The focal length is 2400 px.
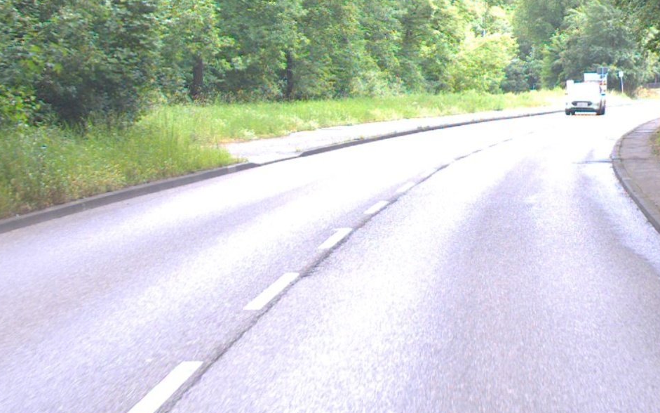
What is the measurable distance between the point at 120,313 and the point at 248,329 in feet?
4.41

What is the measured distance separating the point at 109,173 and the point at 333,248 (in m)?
8.49

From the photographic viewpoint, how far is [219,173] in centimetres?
3728

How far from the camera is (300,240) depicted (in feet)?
76.6

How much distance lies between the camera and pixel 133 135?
3526cm

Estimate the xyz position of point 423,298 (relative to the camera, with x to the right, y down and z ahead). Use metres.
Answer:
(0.68, 0.67, 17.54)

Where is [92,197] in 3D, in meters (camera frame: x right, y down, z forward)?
(-2.78, -0.11, 28.34)

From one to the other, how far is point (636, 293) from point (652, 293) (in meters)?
0.13

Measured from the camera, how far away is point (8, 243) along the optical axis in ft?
75.2

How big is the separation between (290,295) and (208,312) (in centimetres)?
138

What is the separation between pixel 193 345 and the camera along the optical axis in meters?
14.1

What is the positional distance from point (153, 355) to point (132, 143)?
20.0m

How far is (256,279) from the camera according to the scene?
61.6ft

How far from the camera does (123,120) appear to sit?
1587 inches

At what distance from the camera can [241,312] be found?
16.1 m

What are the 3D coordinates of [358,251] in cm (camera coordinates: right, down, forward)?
(26, 41, 2216)

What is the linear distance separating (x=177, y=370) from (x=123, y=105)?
27.5m

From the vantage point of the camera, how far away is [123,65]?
1515 inches
